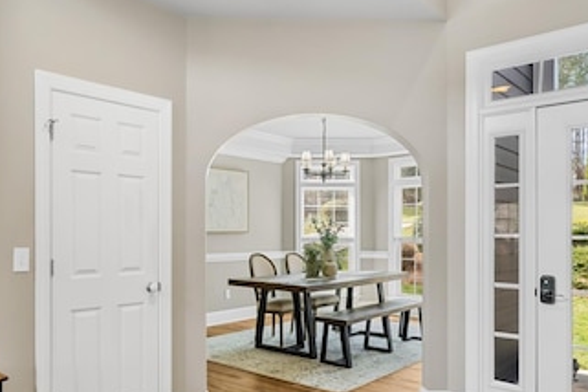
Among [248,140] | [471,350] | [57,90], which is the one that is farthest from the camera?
[248,140]

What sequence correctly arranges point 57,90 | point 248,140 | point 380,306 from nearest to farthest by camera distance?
point 57,90 → point 380,306 → point 248,140

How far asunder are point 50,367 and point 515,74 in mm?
3316

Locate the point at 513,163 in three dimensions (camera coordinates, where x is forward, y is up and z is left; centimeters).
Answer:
(357, 19, -139)

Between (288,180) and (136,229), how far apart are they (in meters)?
5.58

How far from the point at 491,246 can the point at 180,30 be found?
8.28ft

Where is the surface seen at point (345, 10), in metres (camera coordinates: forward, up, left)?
(3.69, 1.21, -0.33)

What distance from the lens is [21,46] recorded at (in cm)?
292

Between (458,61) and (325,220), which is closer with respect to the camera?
(458,61)

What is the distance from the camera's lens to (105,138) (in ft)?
10.7

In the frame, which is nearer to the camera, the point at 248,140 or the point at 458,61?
the point at 458,61

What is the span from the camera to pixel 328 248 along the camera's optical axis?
586 cm

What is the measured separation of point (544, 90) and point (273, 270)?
167 inches

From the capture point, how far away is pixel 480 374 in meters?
3.61

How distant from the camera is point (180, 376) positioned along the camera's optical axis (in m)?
3.61

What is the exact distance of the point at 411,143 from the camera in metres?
3.87

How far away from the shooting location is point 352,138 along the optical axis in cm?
881

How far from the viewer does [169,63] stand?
3665 mm

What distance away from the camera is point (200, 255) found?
376 cm

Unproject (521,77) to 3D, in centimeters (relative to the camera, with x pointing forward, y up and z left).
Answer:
(359, 74, -143)

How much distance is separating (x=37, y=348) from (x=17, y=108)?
50.7 inches

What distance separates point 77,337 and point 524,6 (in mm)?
3364
